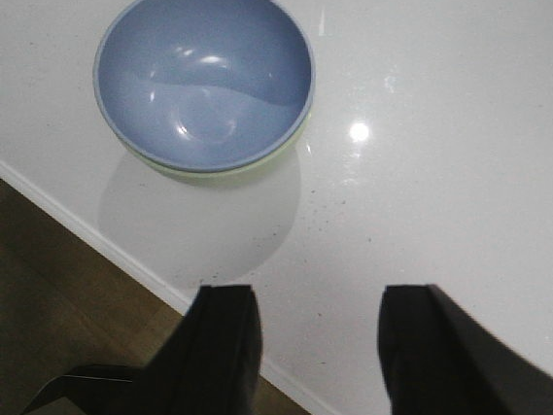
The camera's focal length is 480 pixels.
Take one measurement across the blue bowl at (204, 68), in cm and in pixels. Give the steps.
Physical span ≈ 13.4 cm
Edge pixels: (93, 76), (313, 76)
Span in the image = 313 - 93 = 220 px
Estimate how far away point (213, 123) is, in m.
0.349
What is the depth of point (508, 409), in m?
0.070
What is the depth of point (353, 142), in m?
0.364
